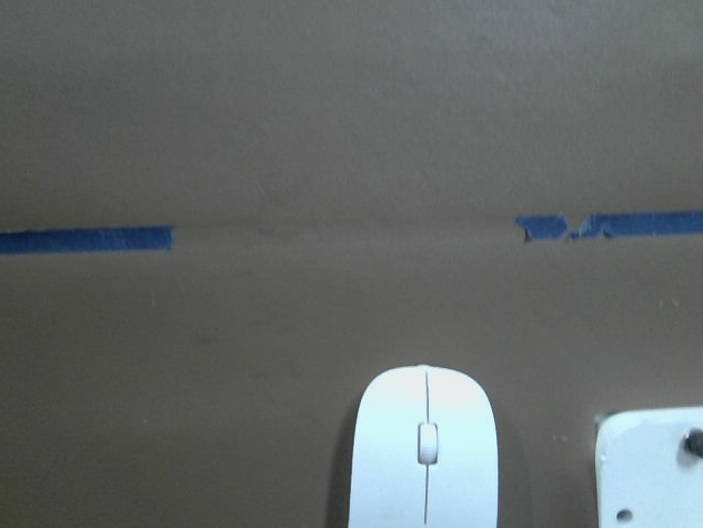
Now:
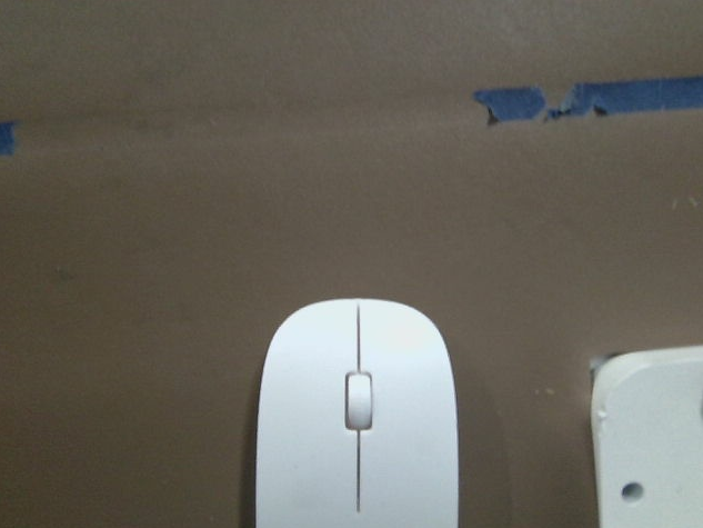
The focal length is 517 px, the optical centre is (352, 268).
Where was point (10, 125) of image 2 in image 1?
[170, 228]
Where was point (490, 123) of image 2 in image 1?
[526, 241]
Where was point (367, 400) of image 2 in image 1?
[433, 443]
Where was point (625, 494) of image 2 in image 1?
[619, 517]
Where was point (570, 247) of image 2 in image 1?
[582, 333]
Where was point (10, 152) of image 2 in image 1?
[169, 248]
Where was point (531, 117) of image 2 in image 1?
[556, 237]
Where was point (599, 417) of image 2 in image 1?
[601, 460]
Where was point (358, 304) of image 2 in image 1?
[426, 371]
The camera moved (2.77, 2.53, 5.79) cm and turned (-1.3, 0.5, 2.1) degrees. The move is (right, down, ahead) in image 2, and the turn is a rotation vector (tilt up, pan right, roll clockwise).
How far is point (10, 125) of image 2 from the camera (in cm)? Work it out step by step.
In image 1: (170, 228)
Lens distortion: small
Corrected for the turn = (170, 228) rotated by (1.3, -0.5, -2.1) degrees = (163, 223)
Shift in x = 163 - 10 = 153 px
Pixels from centre = 163 - 352 = -189 px
Depth = (focal length · move right - pixels from centre · move ahead) / shift = (517 · 2.77 - (-189) · 5.79) / 153 = (1432.09 - (-1094.31)) / 153 = 2526.4 / 153 = 16.5 cm
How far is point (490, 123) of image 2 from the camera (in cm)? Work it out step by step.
In image 1: (526, 241)
Lens distortion: small
Corrected for the turn = (526, 241) rotated by (1.3, -0.5, -2.1) degrees = (520, 223)
Shift in y = 223 - 123 = 100 px
Pixels from centre = 223 - 268 = -45 px
Depth = (focal length · move down - pixels from centre · move ahead) / shift = (517 · 2.53 - (-45) · 5.79) / 100 = (1308.01 - (-260.55)) / 100 = 1568.56 / 100 = 15.7 cm
